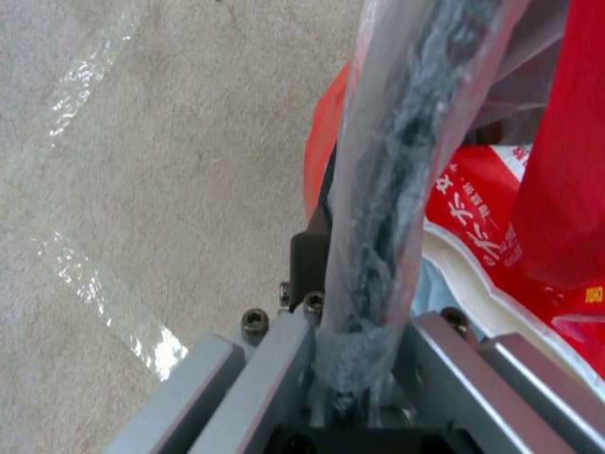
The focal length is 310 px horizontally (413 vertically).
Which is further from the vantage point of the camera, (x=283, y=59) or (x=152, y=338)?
(x=283, y=59)

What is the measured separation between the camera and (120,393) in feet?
1.282

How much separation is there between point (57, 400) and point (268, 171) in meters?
0.348

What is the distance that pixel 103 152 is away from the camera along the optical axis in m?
0.420

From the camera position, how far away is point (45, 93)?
1.374 feet

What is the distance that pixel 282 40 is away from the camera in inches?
17.84

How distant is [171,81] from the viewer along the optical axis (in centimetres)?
43.7

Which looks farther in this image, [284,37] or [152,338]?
[284,37]

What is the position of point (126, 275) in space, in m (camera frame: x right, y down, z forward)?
(-0.232, 0.048, 0.407)

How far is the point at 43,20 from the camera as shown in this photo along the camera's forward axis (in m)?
0.427

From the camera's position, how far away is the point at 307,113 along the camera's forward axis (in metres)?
0.445

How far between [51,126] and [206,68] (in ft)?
0.712

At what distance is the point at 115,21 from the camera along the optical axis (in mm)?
433

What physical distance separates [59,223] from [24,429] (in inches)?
7.71

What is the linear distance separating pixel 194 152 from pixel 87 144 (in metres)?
0.146

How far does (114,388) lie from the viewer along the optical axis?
39.1 cm

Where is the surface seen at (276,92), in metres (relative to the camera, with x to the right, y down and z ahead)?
(-0.035, -0.146, 0.445)

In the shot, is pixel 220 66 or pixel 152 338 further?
pixel 220 66

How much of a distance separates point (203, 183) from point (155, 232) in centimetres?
8.1

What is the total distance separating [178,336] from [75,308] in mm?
137

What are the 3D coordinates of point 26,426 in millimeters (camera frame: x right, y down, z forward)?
(-343, 187, 380)
